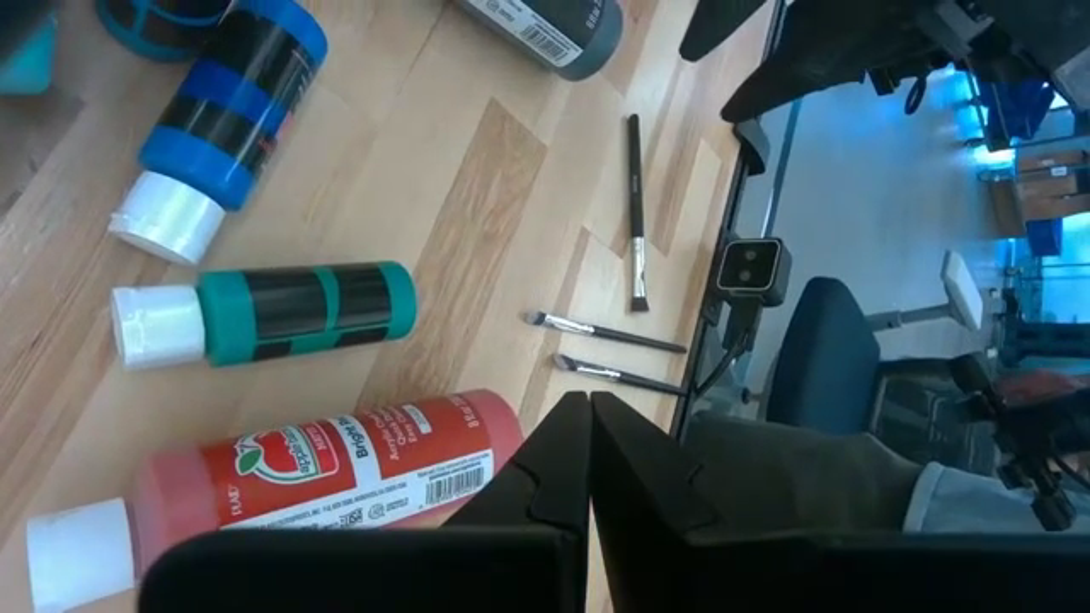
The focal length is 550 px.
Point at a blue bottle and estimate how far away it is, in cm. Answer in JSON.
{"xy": [210, 145], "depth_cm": 17.8}
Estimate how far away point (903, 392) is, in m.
1.656
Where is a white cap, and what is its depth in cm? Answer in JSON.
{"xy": [167, 218], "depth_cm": 17.3}
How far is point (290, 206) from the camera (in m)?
0.225
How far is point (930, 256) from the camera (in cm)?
391.1
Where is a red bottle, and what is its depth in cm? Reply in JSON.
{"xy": [384, 467], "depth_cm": 20.0}
